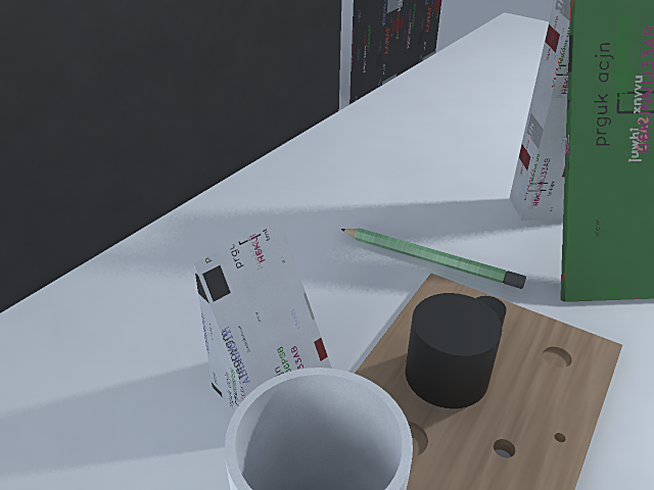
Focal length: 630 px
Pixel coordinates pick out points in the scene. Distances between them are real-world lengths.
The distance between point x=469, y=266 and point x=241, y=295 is 8 in.
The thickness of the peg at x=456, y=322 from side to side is 2 in.
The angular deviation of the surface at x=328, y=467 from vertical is 8 degrees.
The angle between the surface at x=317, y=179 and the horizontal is 0 degrees.
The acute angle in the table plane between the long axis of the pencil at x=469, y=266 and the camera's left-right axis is 26 degrees.
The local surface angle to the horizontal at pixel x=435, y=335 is 0 degrees.
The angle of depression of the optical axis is 37 degrees.
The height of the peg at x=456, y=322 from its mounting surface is 2 in.
